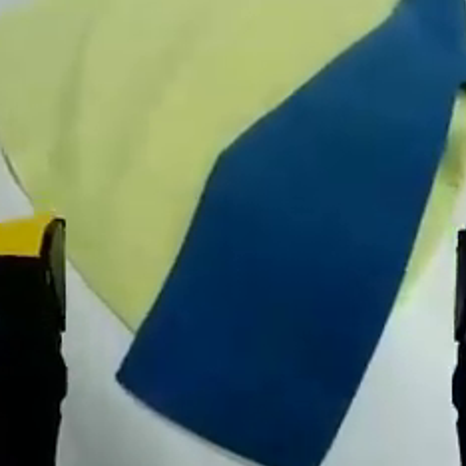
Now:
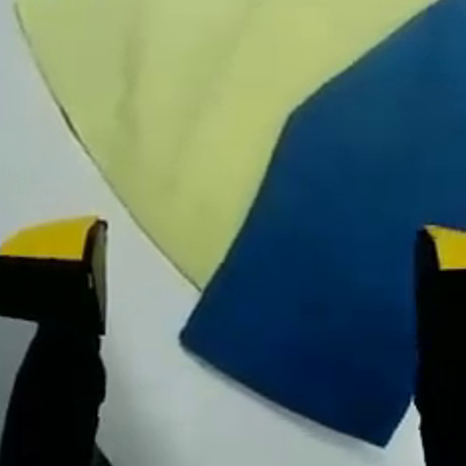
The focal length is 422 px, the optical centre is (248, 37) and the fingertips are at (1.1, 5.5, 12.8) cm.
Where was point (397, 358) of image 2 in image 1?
[328, 390]
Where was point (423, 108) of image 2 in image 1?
[354, 145]
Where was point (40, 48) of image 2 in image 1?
out of view
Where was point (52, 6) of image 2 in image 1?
out of view
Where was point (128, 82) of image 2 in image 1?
[67, 119]
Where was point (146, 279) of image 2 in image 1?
[83, 324]
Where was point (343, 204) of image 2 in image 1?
[272, 245]
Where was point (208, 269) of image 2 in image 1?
[140, 311]
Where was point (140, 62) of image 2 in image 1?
[79, 97]
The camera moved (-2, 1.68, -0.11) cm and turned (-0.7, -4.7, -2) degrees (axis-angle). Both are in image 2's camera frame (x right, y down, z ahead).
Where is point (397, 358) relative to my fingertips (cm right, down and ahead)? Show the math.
Same point in image 1: (328, 390)
Lens distortion: too large to triangulate
Depth by eye ~ 11.2 cm
Right of the camera ~ 5.3 cm
Down from the camera ~ 11.5 cm
Offset = (right, down, depth) - fingertips = (5.3, 11.5, 11.2) - (1.1, 5.5, 12.8) = (4.2, 6.0, -1.6) cm
Between the fingers? no
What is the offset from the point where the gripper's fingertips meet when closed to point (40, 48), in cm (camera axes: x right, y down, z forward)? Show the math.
Same point in image 1: out of view, so can't triangulate
Depth by eye ~ 27.1 cm
Right of the camera ~ -14.6 cm
Down from the camera ~ 0.8 cm
Offset = (right, down, depth) - fingertips = (-14.6, 0.8, 27.1) - (1.1, 5.5, 12.8) = (-15.7, -4.7, 14.3) cm
Between the fingers? no
